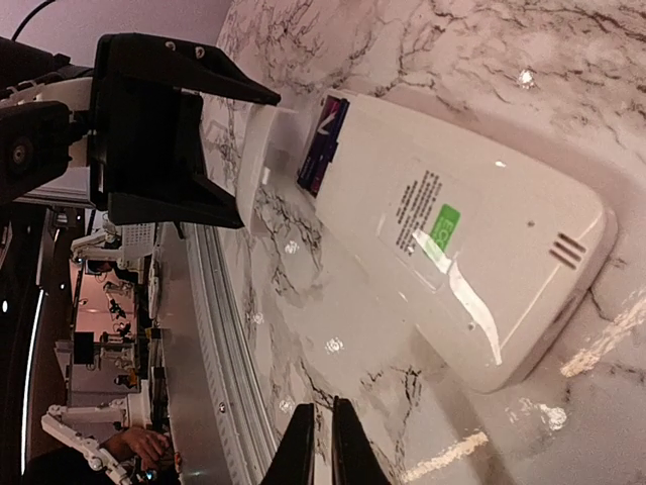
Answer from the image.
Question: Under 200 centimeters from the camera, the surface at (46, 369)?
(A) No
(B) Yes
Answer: A

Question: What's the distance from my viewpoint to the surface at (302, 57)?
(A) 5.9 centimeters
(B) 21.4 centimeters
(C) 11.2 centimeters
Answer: B

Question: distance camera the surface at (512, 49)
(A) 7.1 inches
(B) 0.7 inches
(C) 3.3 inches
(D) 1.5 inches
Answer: C

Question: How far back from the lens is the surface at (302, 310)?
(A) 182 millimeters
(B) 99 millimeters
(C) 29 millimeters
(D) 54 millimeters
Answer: A

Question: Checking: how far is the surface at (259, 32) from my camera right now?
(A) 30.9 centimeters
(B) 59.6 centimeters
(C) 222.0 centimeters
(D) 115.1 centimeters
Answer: A

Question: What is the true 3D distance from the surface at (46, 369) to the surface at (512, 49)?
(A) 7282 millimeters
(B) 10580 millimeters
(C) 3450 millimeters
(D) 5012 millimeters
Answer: D

